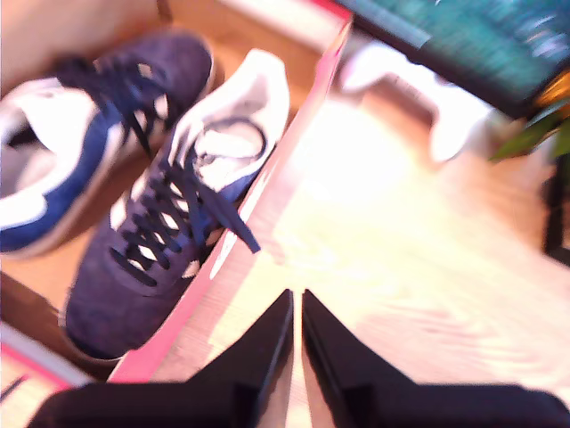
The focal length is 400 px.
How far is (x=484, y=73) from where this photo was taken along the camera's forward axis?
331 millimetres

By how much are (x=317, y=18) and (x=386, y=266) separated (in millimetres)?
235

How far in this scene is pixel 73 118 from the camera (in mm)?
294

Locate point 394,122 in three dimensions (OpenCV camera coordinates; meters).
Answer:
(0.120, -0.106, 0.469)

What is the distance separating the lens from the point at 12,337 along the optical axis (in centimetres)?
25.0

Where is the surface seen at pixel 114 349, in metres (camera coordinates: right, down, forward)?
(-0.122, 0.094, 0.284)

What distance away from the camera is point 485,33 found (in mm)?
307

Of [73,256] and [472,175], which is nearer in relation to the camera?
[73,256]

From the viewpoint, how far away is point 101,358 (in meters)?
0.29

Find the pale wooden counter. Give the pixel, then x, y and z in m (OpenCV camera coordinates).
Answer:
(374, 268), at (0.082, 0.054, 0.395)

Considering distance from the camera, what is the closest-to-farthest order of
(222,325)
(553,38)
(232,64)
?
(553,38)
(222,325)
(232,64)

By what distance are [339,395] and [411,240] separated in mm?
356

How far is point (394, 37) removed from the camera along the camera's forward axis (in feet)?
1.13

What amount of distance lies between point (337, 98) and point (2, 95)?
32.2 centimetres

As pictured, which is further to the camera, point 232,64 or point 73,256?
point 232,64

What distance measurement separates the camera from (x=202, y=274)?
11.70 inches

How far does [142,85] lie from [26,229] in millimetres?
143

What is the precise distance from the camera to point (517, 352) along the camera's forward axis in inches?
15.12
